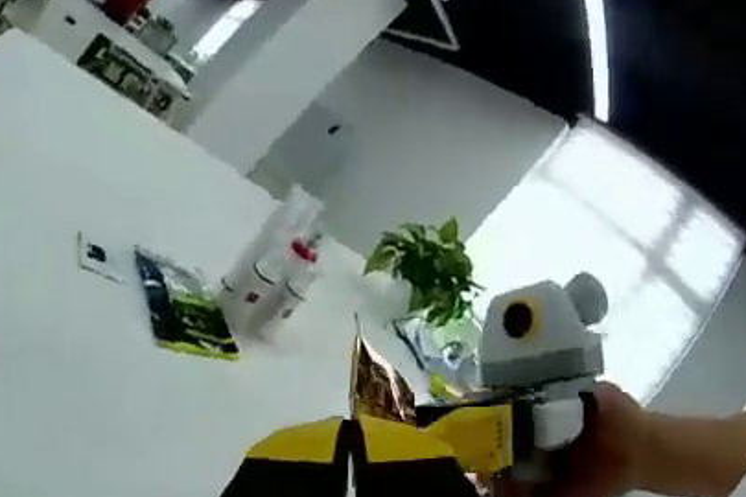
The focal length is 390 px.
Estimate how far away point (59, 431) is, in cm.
17.6
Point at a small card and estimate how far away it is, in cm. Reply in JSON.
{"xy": [98, 258], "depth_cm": 35.5}
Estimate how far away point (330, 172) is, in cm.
348.8
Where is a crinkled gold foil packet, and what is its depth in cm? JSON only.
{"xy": [374, 380], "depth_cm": 14.7}
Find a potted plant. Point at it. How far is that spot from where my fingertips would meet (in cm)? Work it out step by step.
Where the fingertips would meet: at (337, 388), depth ≈ 12.4 cm
Potted plant: at (424, 267), depth ≈ 123.0 cm
Forward = object depth - fingertip depth = 123.0 - 12.4 = 110.6 cm
Right of the fingertips ≈ 25.6 cm
Down from the fingertips ≈ 4.3 cm
Total distance = sqrt(forward^2 + right^2 + down^2) = sqrt(110.6^2 + 25.6^2 + 4.3^2) = 113.6 cm
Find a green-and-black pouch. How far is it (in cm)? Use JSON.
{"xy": [188, 308], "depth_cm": 42.2}
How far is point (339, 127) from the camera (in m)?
3.635
